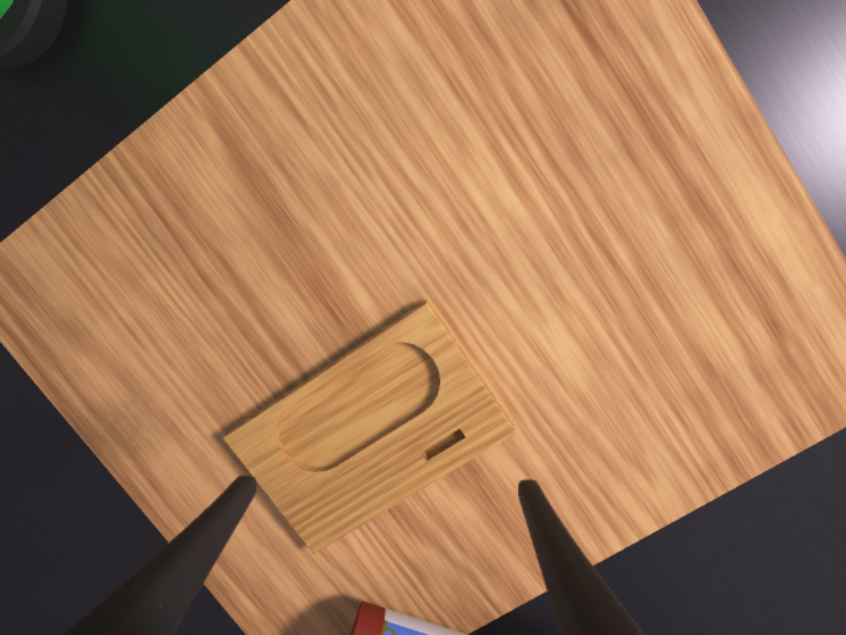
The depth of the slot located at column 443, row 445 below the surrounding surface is 0.7 cm.
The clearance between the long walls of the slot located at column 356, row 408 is 4.5 cm.
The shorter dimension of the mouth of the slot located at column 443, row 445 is 0.6 cm.
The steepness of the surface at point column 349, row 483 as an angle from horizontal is 0°.
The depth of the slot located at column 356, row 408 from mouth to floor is 0.7 cm.
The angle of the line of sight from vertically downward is 13°.
